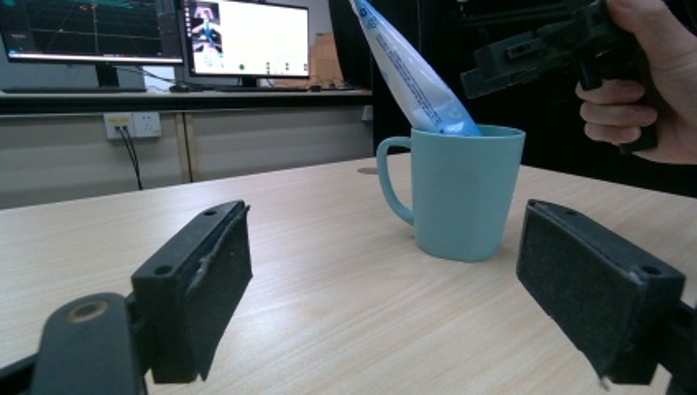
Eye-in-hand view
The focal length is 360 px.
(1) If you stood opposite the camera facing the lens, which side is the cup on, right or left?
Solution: left
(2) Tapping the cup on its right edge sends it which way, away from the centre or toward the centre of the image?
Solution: toward the centre
